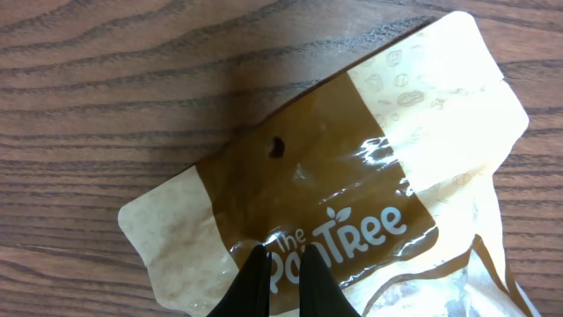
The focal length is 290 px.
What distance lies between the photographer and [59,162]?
4.68 inches

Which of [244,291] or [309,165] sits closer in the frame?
[244,291]

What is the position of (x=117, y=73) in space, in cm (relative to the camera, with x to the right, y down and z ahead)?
(-6.5, -3.4, 11.1)

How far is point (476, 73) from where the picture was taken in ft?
0.36

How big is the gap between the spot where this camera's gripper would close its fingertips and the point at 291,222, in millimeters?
19

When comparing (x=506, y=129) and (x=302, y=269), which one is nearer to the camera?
(x=302, y=269)

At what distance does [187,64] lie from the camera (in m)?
0.11

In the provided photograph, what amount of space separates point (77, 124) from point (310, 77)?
0.10m

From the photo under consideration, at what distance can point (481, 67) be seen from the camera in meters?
0.11

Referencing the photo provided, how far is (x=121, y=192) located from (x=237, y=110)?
0.06m

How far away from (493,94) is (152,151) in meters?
0.14

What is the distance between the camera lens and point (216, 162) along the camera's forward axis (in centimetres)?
11.8

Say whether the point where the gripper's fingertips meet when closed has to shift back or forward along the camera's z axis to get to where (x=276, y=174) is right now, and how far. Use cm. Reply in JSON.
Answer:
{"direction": "forward", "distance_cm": 1.8}

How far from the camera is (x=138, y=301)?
135mm

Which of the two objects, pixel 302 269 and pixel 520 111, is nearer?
pixel 302 269

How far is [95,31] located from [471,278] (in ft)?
0.61

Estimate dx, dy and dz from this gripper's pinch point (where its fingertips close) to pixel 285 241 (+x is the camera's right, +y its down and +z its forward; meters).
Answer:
(0.002, -0.002, 0.015)

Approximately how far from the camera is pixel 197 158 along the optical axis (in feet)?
0.39

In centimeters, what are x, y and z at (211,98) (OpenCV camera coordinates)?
(-2.8, -2.4, 11.3)

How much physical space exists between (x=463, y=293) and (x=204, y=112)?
0.14 meters

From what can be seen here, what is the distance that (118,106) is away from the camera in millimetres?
114

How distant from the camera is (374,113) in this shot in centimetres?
11.0

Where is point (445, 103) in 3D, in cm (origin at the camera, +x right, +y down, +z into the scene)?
(6.2, -2.1, 10.9)

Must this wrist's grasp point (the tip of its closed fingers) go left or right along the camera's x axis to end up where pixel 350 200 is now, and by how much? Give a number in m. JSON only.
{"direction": "right", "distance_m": 0.027}
